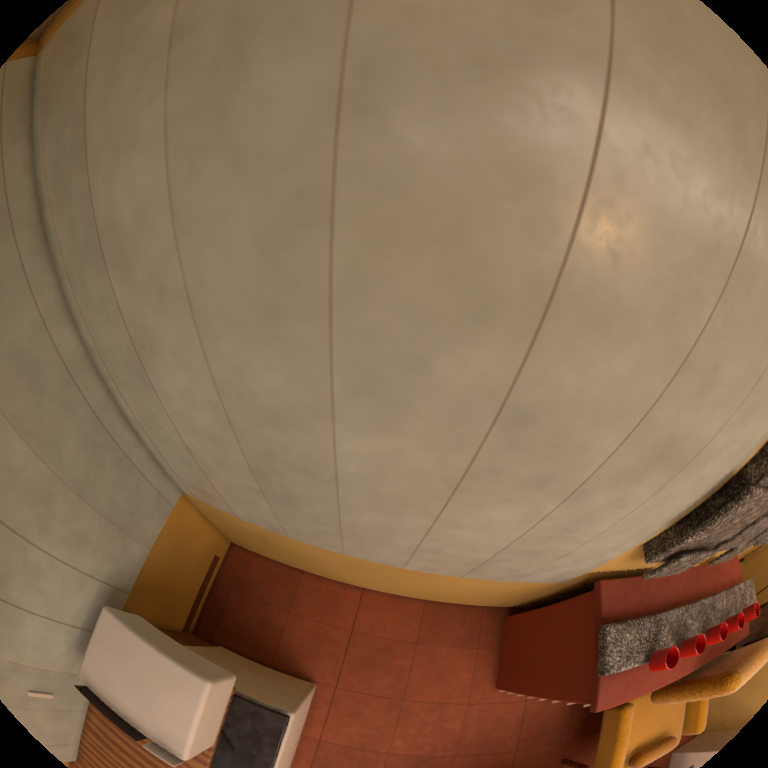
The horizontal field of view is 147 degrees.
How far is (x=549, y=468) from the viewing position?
472mm

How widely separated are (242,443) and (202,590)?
5.381 feet

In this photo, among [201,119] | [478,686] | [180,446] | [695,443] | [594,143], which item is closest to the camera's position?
[594,143]

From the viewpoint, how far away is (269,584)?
1583mm

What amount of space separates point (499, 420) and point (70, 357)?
3.596 feet

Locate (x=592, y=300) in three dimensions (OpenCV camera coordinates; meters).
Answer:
(0.235, -0.094, 0.273)

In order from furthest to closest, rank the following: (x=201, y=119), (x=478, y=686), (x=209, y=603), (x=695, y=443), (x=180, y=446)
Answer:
1. (x=209, y=603)
2. (x=478, y=686)
3. (x=180, y=446)
4. (x=695, y=443)
5. (x=201, y=119)

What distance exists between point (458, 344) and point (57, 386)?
1034 millimetres

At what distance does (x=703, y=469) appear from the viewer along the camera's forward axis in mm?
385

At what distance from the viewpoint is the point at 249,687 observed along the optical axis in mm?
693

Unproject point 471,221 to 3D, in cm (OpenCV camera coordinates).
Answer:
(8.6, -16.0, 25.7)

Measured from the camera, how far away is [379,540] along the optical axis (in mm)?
868

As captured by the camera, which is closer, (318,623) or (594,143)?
(594,143)

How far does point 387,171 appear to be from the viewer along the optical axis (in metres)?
0.24

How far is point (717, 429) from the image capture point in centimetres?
31.5

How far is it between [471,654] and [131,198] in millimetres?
2476

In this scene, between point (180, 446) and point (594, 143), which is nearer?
point (594, 143)

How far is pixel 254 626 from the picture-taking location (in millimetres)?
1343

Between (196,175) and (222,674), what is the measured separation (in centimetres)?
131.7

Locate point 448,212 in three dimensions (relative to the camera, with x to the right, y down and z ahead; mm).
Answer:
(63, -168, 257)

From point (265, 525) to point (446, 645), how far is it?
4.712 ft

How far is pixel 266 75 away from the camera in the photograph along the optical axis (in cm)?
17.5

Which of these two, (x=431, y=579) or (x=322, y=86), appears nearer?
(x=322, y=86)
